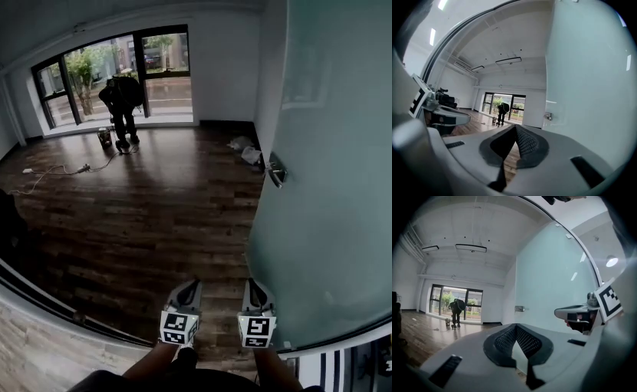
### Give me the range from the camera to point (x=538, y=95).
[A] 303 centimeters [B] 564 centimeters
[A] 303 centimeters

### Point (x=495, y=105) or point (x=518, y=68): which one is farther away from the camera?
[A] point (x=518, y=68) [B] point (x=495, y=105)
[B] point (x=495, y=105)

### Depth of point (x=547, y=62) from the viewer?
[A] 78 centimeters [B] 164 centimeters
[A] 78 centimeters

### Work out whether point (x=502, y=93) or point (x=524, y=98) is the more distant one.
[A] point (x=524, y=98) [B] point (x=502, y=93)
[B] point (x=502, y=93)

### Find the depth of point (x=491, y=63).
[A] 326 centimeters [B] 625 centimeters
[A] 326 centimeters

